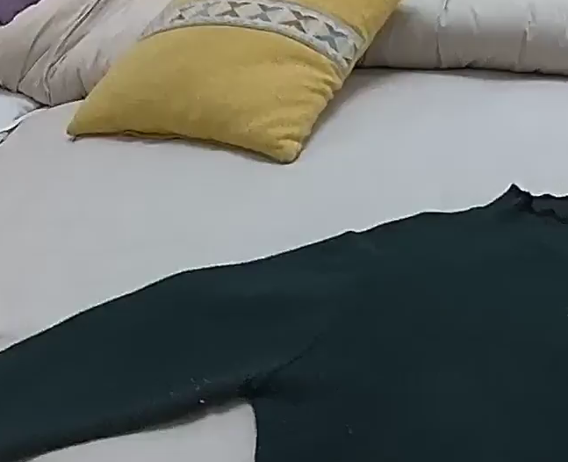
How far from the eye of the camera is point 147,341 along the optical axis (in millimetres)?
372

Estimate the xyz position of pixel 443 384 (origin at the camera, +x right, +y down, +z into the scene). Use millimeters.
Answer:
(93, 88, 293)

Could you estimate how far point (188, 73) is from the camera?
2.288ft

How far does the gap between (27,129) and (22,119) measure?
7.4 cm

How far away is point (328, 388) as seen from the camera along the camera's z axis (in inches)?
12.04

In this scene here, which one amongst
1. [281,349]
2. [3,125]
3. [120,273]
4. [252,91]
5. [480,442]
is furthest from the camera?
[3,125]

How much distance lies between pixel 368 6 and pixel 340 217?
0.398 metres

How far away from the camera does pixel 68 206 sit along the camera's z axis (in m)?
0.605

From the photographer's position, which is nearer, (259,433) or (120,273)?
(259,433)

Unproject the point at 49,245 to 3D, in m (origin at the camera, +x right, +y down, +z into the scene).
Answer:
(-0.251, 0.006, 0.537)

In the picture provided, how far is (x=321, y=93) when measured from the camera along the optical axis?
0.663 m

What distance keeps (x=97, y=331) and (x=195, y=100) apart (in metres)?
0.374

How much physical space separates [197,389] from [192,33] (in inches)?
21.98

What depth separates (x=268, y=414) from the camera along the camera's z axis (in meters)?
0.299

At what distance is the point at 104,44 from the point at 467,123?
2.316ft

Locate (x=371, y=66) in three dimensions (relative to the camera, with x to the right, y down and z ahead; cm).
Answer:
(14.0, -28.5, 88.2)

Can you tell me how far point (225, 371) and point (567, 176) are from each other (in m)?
0.407

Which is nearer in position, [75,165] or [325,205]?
[325,205]

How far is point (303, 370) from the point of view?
0.322m

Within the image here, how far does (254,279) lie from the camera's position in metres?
0.411

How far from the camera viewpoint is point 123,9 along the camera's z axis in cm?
103.2

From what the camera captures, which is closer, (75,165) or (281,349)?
(281,349)

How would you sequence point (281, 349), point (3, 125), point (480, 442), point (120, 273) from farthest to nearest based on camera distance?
point (3, 125), point (120, 273), point (281, 349), point (480, 442)
